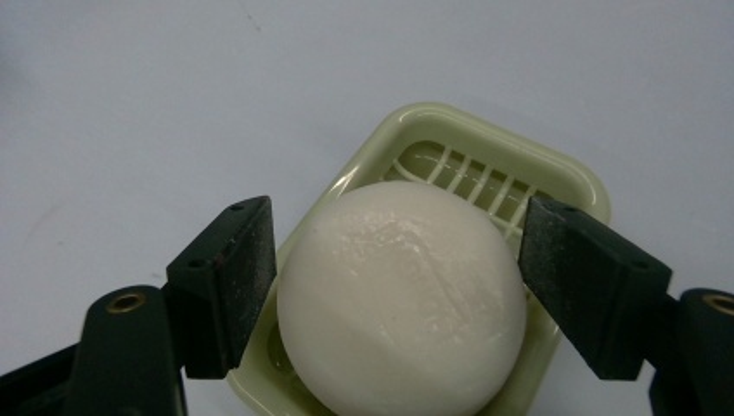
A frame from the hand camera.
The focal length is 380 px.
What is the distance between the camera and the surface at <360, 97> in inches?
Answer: 7.7 inches.
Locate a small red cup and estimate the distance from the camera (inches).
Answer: I can't see the small red cup here.
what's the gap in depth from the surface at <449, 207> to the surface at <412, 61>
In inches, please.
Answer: 4.0 inches.
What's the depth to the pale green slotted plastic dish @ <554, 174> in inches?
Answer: 5.1 inches.
